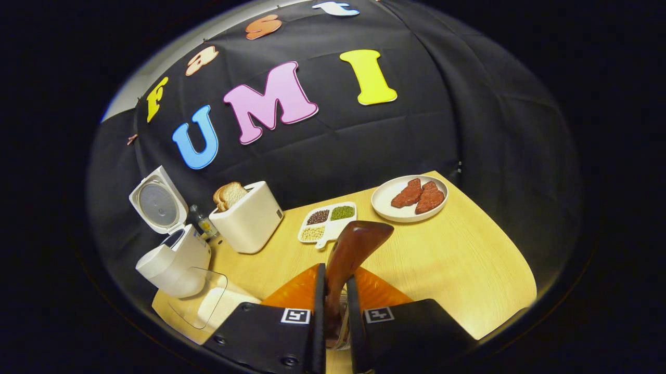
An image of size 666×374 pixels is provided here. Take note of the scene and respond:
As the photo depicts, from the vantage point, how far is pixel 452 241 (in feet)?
0.73

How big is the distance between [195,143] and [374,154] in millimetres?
854

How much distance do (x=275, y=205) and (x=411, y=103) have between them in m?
0.66

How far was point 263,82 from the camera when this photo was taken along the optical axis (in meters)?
0.49

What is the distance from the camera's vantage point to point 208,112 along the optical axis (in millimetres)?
526

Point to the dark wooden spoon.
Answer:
(356, 244)

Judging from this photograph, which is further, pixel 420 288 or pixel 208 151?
pixel 208 151

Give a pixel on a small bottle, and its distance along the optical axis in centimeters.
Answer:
(203, 223), 55.6 centimeters

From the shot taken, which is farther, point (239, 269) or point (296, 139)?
point (296, 139)

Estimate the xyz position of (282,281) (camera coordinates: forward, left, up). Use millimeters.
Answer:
(288, 107, -217)

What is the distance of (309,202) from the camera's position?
2.314 feet

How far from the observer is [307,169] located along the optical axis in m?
0.64

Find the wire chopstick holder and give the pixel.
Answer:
(341, 335)

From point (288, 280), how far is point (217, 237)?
1.775 feet

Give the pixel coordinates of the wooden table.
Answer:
(469, 259)

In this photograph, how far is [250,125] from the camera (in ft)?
1.88

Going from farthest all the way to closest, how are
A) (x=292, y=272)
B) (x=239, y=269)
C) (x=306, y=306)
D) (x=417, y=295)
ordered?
(x=239, y=269) → (x=292, y=272) → (x=417, y=295) → (x=306, y=306)

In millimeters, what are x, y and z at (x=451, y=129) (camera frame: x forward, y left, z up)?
(535, -502, 292)

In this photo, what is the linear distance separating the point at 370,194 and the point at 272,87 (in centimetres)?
58.7

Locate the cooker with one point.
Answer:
(174,257)

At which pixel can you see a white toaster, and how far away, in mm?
[248,218], 407 mm

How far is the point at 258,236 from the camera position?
420 millimetres

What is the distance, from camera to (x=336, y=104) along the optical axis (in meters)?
0.53
